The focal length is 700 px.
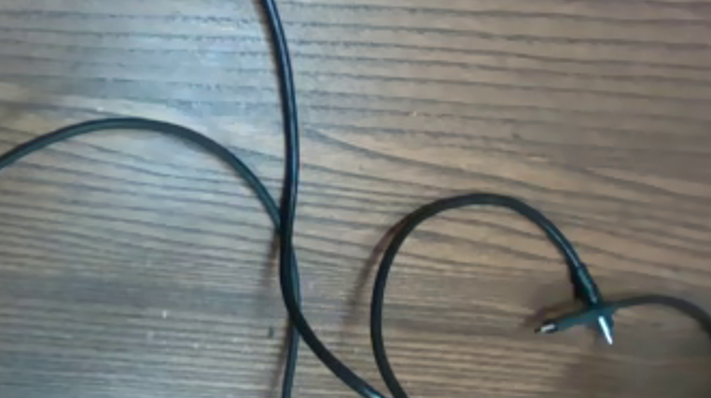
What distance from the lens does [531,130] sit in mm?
341

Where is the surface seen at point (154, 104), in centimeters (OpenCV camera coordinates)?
(-8.1, -3.8, 27.3)

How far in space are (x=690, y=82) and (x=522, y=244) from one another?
0.118 meters

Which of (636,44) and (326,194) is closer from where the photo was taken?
(326,194)

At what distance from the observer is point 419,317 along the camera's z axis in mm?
329

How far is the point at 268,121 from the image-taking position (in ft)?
0.957

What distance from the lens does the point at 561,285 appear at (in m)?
0.357

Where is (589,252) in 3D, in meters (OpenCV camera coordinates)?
(0.111, 0.027, 0.362)

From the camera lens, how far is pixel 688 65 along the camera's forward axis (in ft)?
1.219

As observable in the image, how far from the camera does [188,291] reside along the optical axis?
285 millimetres

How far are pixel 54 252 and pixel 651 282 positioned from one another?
29.0 centimetres

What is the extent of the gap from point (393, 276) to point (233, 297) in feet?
0.242

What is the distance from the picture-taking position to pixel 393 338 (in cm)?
32.5

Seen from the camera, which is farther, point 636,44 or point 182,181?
point 636,44

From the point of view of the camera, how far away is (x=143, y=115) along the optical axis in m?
0.271

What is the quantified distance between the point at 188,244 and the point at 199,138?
0.044 meters

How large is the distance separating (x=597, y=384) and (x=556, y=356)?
1.19 inches

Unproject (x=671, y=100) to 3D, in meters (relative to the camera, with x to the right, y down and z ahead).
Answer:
(0.150, -0.048, 0.370)

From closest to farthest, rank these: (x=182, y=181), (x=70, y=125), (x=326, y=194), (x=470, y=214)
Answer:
(x=70, y=125) → (x=182, y=181) → (x=326, y=194) → (x=470, y=214)

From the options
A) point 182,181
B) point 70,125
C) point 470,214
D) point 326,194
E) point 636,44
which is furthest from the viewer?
point 636,44

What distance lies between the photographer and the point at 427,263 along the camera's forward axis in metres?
0.328

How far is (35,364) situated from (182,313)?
63 millimetres
